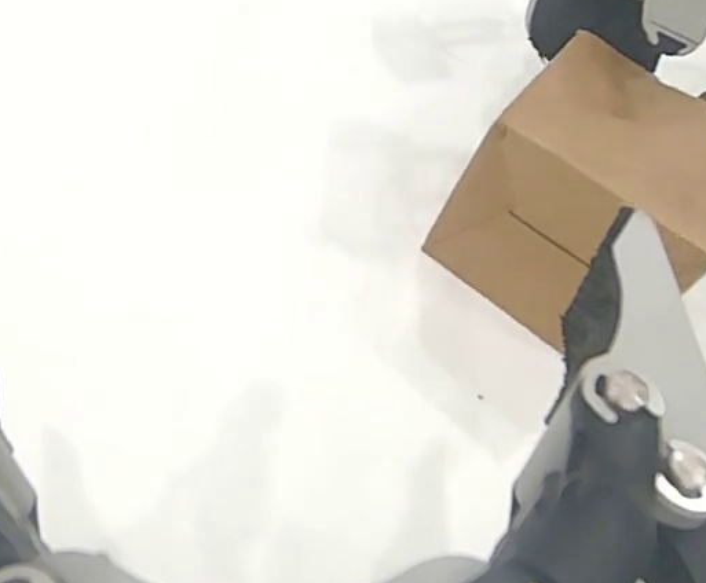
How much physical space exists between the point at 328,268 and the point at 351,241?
0.73 inches

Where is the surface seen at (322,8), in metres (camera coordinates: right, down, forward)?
(-0.016, -0.165, 0.368)

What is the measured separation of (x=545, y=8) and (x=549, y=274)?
4.51 inches

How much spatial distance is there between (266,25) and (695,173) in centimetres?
22.8

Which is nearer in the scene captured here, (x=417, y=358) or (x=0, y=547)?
(x=0, y=547)

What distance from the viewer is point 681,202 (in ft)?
0.731

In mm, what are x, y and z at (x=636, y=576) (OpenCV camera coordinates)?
(30, 30, 78)

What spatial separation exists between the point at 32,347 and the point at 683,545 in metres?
0.207

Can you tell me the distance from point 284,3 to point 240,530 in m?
0.282

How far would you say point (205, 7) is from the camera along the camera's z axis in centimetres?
34.5

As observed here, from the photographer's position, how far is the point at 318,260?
0.275 metres

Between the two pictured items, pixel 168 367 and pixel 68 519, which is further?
pixel 168 367

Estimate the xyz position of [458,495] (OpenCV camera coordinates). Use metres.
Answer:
(0.035, 0.067, 0.238)

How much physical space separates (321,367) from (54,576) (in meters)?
0.188

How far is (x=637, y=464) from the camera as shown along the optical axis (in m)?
0.084

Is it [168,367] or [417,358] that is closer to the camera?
[168,367]

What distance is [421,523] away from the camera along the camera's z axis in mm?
230

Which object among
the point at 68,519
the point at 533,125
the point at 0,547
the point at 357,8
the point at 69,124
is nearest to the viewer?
the point at 0,547

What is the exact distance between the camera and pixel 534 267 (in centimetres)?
25.8

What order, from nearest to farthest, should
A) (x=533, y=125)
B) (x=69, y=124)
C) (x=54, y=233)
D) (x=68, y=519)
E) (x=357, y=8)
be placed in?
(x=68, y=519)
(x=533, y=125)
(x=54, y=233)
(x=69, y=124)
(x=357, y=8)

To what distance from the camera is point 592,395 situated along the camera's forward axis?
0.091 m

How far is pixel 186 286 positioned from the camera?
0.834ft

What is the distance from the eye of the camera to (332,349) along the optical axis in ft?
0.837
